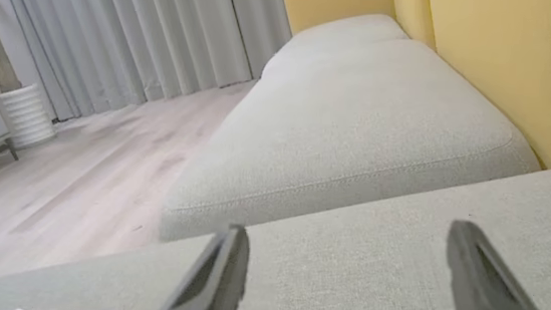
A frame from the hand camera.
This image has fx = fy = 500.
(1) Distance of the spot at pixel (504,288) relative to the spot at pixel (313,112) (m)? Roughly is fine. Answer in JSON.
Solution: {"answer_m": 0.8}
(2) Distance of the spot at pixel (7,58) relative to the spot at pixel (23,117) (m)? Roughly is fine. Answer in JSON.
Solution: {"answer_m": 0.4}
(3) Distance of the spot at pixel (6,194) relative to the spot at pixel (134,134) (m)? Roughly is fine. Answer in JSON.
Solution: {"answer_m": 0.8}
